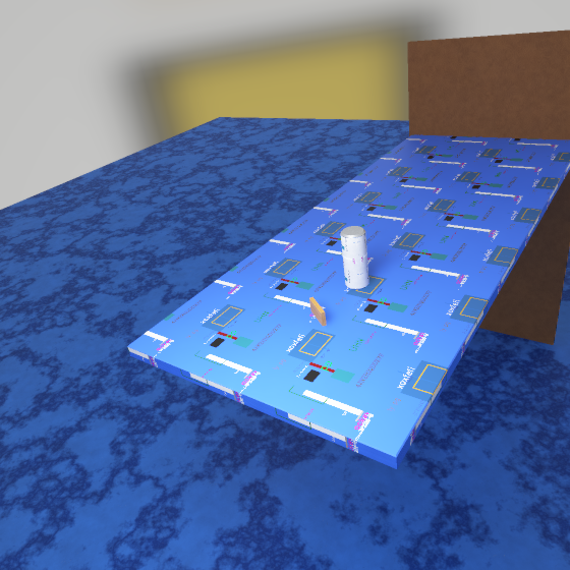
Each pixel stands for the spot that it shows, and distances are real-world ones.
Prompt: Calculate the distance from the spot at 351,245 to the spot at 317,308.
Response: 15.5 cm

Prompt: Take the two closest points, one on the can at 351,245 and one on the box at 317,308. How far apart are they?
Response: 10.3 cm

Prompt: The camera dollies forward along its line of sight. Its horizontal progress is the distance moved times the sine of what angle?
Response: 59°

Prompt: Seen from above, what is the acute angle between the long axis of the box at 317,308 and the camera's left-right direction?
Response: 71°

